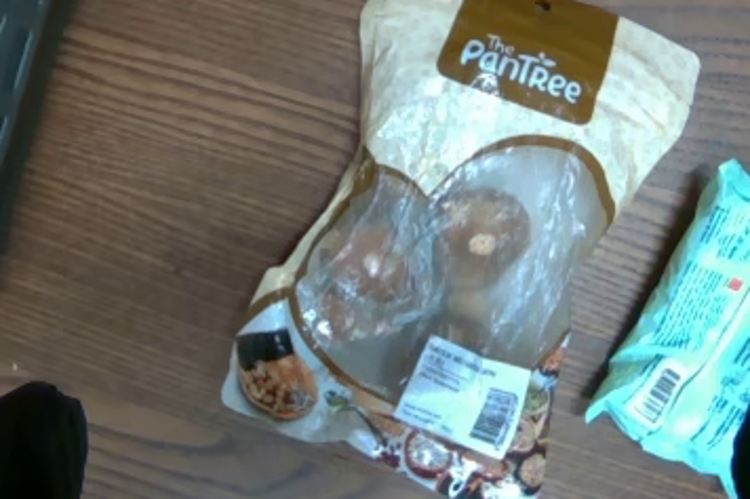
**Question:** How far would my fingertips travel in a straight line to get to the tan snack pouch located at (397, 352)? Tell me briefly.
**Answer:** 192 mm in a straight line.

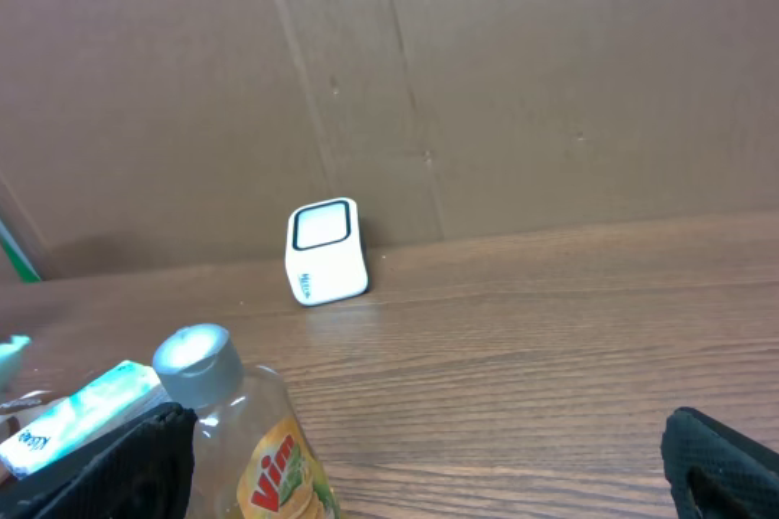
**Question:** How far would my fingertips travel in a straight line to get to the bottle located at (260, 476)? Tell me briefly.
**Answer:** 151 mm in a straight line.

